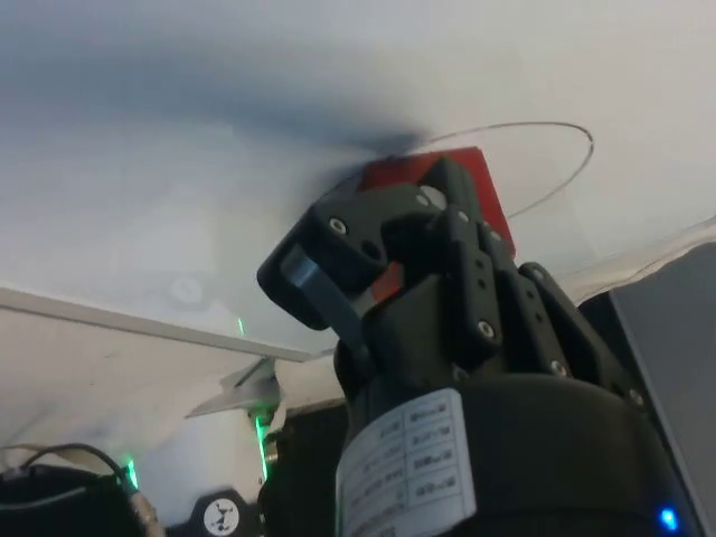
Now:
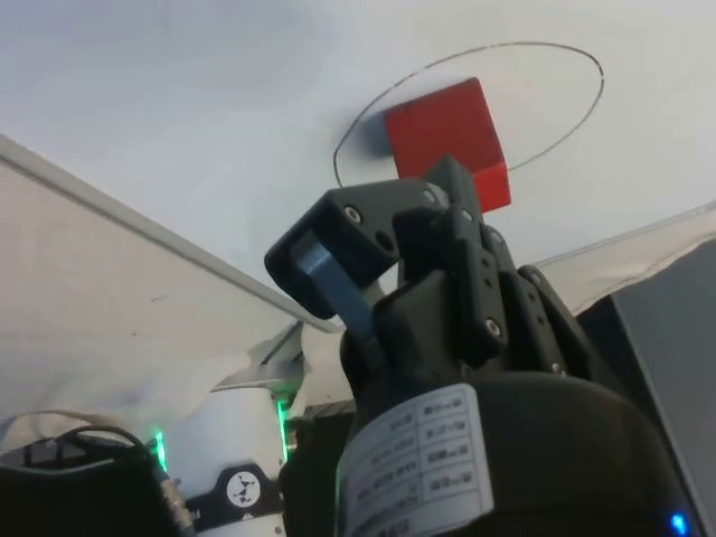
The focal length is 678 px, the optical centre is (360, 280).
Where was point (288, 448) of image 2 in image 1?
[268, 460]
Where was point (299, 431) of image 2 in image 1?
[279, 441]
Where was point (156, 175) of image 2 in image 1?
[82, 272]
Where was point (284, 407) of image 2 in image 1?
[263, 423]
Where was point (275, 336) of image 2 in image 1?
[245, 368]
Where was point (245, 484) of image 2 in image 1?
[223, 512]
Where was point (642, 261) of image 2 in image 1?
[631, 268]
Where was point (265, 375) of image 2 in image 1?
[241, 396]
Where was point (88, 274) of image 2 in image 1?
[27, 347]
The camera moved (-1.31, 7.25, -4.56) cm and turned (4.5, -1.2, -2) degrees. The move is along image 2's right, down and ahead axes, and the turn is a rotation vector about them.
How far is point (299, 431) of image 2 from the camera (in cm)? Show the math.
In image 1: (279, 441)
Lens distortion: small
Corrected for the turn = (279, 441) rotated by (-4.5, 1.2, 2) degrees = (285, 495)
Shift in y = 495 - 431 = 64 px
Pixels from centre = 495 - 280 = 215 px
Depth = (focal length × move down - pixels from centre × move ahead) / shift = (678 × 7.25 - 215 × (-4.56)) / 64 = (4915.5 - (-980.4)) / 64 = 5895.9 / 64 = 92.1 cm
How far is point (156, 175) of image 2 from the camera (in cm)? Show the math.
In image 1: (82, 272)
Lens distortion: small
Corrected for the turn = (82, 272) rotated by (-4.5, 1.2, 2) degrees = (98, 316)
Shift in y = 316 - 175 = 141 px
Pixels from centre = 316 - 280 = 36 px
Depth = (focal length × move down - pixels from centre × move ahead) / shift = (678 × 7.25 - 36 × (-4.56)) / 141 = (4915.5 - (-164.16)) / 141 = 5079.66 / 141 = 36.0 cm
